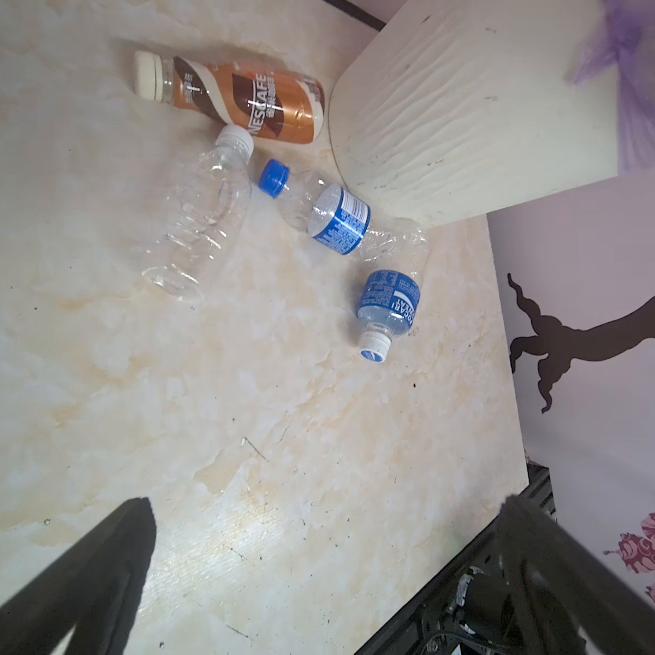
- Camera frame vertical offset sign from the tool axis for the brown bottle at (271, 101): Up.
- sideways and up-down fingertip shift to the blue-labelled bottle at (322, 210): 0.2 in right, 0.4 in up.
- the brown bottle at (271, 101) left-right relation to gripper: Left.
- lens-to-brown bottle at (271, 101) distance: 12.8 in.
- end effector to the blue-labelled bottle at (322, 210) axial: 11.9 in.
